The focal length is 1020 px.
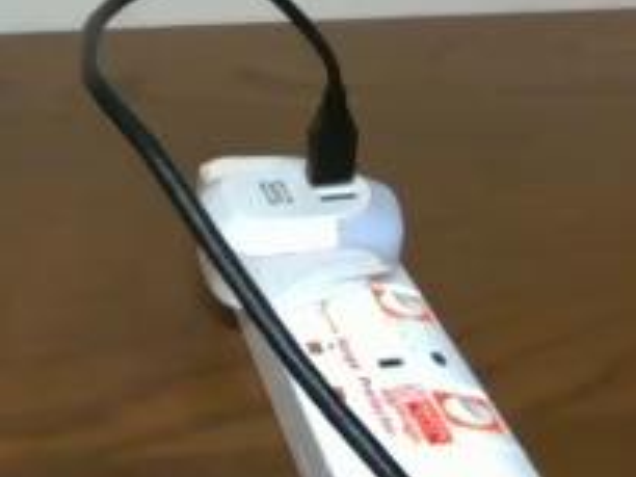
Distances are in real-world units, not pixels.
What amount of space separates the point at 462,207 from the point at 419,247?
0.130ft

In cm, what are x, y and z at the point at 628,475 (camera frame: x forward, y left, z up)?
(34.9, -9.6, -7.6)

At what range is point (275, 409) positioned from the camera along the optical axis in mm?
342

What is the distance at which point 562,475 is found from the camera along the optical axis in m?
0.345

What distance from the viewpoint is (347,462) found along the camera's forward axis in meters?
0.304

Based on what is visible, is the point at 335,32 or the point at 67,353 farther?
the point at 335,32

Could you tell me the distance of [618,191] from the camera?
0.496m

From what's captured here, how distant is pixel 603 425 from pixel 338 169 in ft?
0.408

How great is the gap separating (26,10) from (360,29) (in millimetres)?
203

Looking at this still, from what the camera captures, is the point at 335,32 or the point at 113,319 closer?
the point at 113,319

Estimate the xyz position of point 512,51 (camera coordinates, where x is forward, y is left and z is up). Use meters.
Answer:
(0.625, -0.109, 0.109)

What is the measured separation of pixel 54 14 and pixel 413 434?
1.286 feet

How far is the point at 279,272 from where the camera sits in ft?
1.160

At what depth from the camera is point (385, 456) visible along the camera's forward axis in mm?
289

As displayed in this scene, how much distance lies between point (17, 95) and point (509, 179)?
9.92 inches

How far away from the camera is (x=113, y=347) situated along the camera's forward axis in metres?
0.363

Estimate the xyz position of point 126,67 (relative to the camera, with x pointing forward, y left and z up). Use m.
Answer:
(0.563, 0.109, 0.097)

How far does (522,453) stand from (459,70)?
31.8cm

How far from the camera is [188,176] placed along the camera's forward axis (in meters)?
0.469

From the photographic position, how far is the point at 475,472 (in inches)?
12.06
